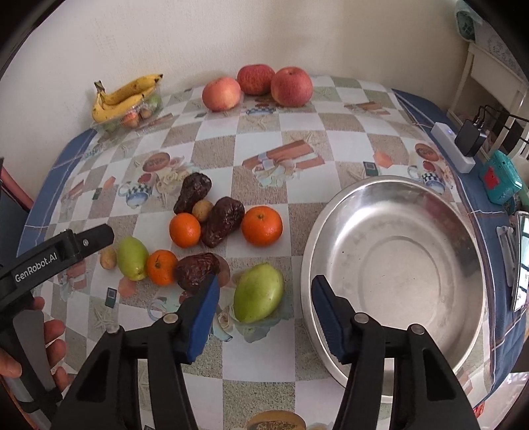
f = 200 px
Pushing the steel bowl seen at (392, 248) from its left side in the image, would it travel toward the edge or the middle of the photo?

The edge

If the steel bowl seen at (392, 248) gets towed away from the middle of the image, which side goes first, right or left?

Right

